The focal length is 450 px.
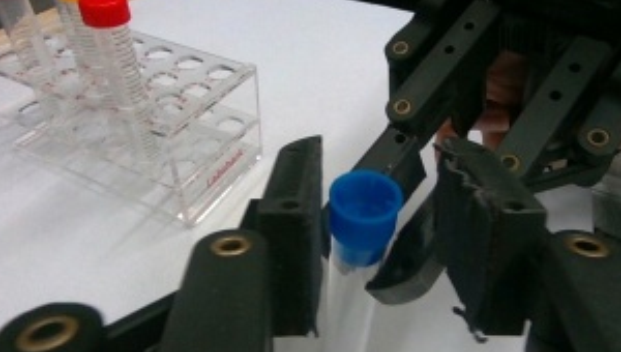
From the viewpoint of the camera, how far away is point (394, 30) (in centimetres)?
48.2

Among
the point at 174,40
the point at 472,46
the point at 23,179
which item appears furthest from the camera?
the point at 174,40

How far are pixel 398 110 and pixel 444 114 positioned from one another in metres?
0.02

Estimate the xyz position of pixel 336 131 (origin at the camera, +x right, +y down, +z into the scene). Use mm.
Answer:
(21, -35, 347)

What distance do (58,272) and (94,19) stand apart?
135 millimetres

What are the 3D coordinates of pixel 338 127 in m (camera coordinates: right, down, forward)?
(0.022, -0.038, 0.350)

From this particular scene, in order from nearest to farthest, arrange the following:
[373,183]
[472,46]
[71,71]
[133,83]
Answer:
[373,183] < [472,46] < [133,83] < [71,71]

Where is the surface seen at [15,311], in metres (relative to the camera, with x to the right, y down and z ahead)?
(-0.145, 0.067, 0.234)

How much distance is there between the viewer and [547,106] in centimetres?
11.5

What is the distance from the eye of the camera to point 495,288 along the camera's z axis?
0.250 feet

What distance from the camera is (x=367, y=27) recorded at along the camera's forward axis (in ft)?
1.59

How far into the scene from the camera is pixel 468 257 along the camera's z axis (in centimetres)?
8.1

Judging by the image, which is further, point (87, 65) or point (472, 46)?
point (87, 65)

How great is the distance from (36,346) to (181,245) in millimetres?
210

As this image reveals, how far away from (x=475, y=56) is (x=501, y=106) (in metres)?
0.04

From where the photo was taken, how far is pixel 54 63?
276 mm

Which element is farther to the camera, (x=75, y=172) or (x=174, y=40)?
(x=174, y=40)

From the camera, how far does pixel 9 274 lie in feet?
0.82

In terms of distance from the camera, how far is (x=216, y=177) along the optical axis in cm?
28.2

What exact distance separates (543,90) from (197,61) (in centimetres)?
22.5

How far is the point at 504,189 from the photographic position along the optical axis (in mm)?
77

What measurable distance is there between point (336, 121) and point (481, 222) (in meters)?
0.28

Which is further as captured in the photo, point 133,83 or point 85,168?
point 85,168
